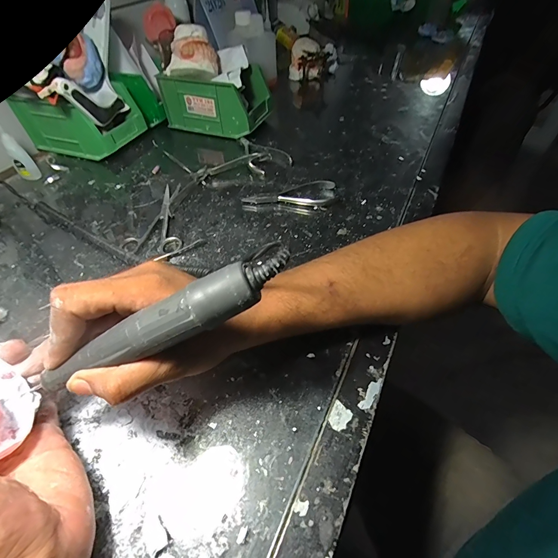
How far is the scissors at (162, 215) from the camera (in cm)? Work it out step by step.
Opposite edges: (180, 183), (128, 252)
True span across the line of sight ≈ 10.9 cm
Span in pixels = √((180 - 128)² + (252 - 183)²) = 86 px
Focal length ≈ 330 px
Distance from the camera = focal length × true span / span in pixels = 330 × 10.9 / 86 = 41.8 cm
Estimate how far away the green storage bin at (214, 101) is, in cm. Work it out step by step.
Opposite edges: (163, 107), (270, 98)
True span across the line of sight ≈ 19.1 cm
Span in pixels = √((270 - 163)² + (107 - 98)²) = 107 px
Distance from the camera = focal length × true span / span in pixels = 330 × 19.1 / 107 = 58.9 cm
